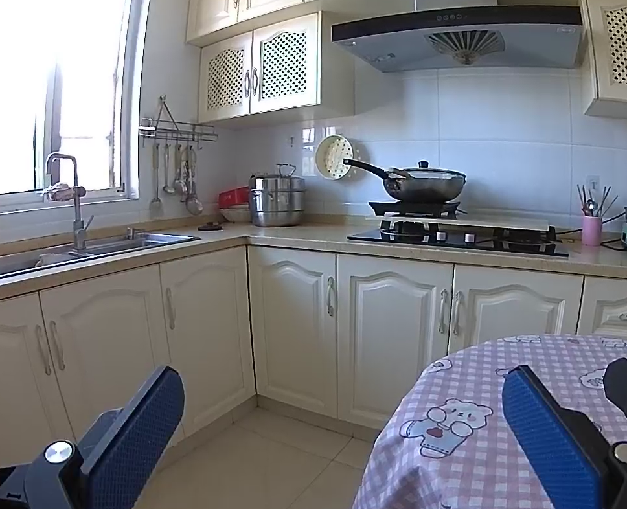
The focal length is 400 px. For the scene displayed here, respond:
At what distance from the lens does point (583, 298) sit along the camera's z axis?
964 millimetres

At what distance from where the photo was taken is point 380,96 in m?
1.794

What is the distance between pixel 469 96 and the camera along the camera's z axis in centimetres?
157.3

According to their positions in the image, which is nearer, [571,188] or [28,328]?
[28,328]

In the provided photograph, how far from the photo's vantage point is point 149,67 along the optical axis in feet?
5.564

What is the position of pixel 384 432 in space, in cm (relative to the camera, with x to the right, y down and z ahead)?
(8.7, 22.5, 46.6)

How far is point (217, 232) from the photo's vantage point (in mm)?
1653

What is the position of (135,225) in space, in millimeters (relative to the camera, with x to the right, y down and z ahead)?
(-839, -138, 1748)

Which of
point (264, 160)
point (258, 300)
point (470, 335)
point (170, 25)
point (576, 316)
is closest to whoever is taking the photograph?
point (576, 316)

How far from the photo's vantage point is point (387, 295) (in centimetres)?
130.5

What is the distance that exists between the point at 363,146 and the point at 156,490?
67.65 inches

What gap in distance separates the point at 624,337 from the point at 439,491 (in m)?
0.975

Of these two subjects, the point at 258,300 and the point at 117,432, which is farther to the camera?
the point at 258,300

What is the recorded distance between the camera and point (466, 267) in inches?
45.19

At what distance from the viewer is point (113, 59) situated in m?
1.673

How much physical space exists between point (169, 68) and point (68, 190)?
2.874 ft

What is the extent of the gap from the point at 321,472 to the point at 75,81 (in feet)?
6.494

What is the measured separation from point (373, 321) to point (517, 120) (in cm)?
104.9

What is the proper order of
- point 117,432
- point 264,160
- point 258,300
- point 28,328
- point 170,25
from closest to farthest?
1. point 117,432
2. point 28,328
3. point 258,300
4. point 170,25
5. point 264,160

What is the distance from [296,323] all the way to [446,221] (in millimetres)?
677

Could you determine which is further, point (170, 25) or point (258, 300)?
point (170, 25)

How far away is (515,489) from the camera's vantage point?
0.302m

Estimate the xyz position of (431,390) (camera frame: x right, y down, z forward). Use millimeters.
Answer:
(163, 192, 522)
